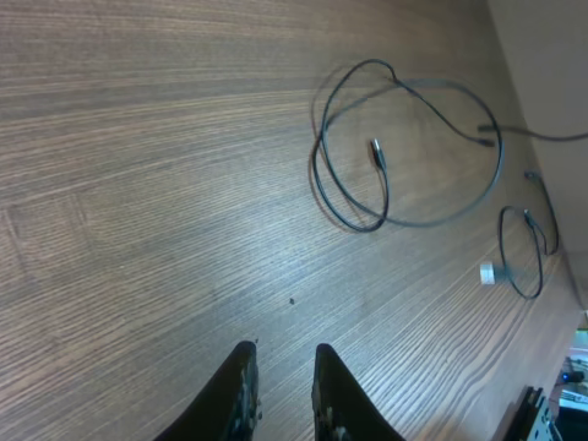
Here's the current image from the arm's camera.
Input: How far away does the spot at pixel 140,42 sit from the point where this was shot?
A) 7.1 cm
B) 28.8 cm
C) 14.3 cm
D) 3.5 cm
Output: B
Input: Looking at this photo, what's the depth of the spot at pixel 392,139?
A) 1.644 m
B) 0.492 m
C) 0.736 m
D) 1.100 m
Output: B
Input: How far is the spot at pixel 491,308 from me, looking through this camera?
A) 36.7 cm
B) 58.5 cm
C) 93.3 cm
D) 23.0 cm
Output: B
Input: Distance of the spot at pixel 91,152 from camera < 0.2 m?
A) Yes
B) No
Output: B
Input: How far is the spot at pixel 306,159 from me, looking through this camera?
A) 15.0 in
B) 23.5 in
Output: A
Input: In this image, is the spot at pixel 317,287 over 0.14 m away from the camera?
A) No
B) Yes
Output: B
